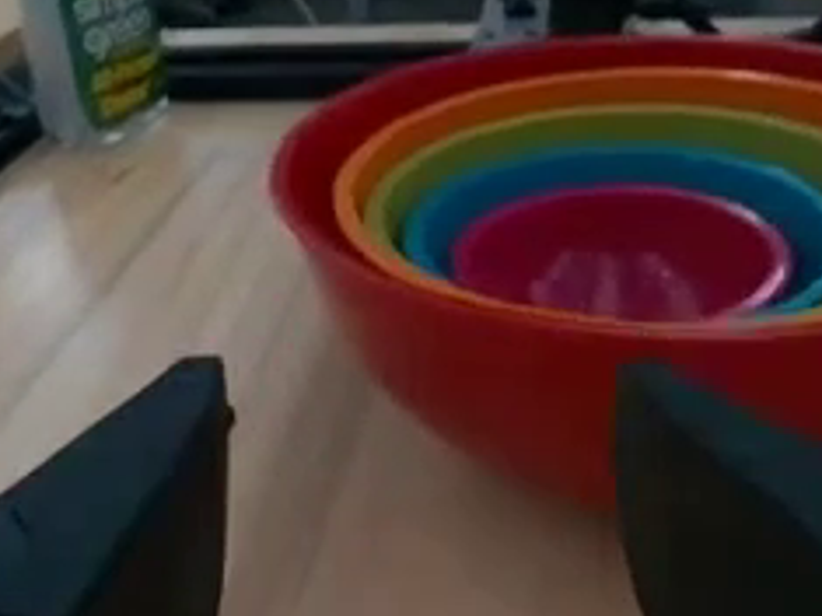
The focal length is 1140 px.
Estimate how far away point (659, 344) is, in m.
0.28
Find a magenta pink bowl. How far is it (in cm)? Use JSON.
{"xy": [624, 246], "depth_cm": 44.0}
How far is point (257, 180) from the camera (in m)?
0.67
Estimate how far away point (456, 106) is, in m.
0.47
